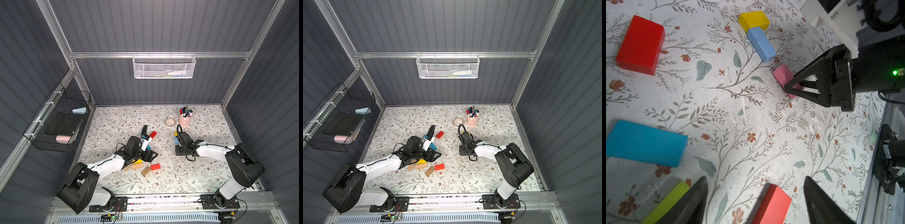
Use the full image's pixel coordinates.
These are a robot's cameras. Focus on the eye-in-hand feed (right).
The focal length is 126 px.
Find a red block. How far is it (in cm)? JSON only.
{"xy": [771, 203], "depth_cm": 15.3}
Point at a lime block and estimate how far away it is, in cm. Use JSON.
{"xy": [667, 201], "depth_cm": 11.1}
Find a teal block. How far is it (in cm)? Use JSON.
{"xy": [643, 143], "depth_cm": 11.6}
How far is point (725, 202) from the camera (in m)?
0.144
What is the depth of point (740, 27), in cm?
23.9
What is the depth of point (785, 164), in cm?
19.6
